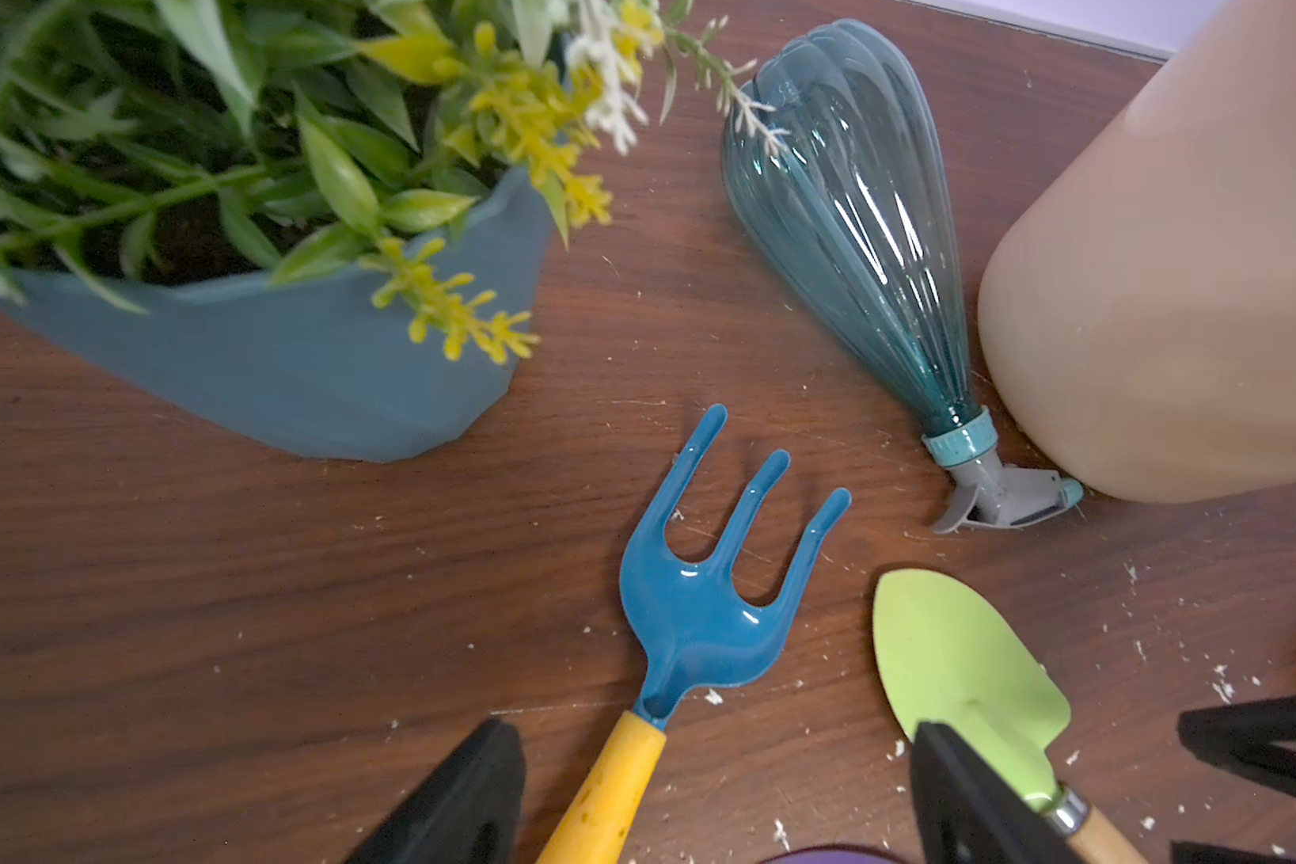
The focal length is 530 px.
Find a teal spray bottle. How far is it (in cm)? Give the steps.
Location: (863, 241)
Endpoints: (785, 46), (982, 528)
Size in the image = sqrt((982 - 785)^2 + (528 - 46)^2) = 521 px
Real size: about 22.4 cm
Depth = focal length * real size / size in the image = 530 * 22.4 / 521 = 22.8 cm
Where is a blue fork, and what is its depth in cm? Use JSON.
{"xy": [701, 613], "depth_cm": 20.5}
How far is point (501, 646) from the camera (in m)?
0.187
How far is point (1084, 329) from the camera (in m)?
0.232
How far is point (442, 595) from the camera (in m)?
0.187
